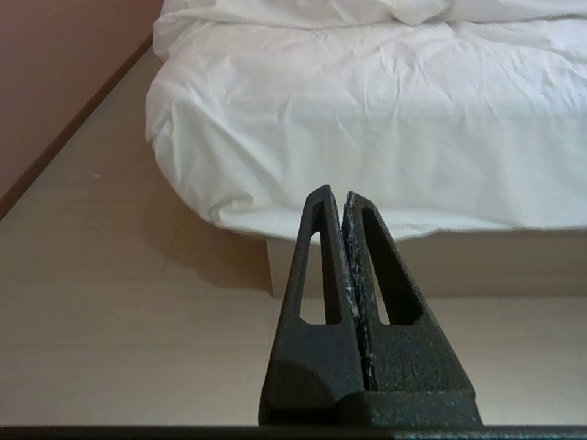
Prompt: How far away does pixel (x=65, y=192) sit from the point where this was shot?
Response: Roughly 133.0 centimeters from the viewpoint.

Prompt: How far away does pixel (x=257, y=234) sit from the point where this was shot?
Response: Roughly 71.7 centimeters from the viewpoint.

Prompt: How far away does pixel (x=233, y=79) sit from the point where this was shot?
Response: Roughly 63.7 centimeters from the viewpoint.

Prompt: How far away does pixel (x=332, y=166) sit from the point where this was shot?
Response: Roughly 66.2 centimeters from the viewpoint.

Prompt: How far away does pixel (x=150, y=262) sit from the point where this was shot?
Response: Roughly 109.7 centimeters from the viewpoint.

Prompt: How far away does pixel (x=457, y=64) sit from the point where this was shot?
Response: Roughly 61.3 centimeters from the viewpoint.

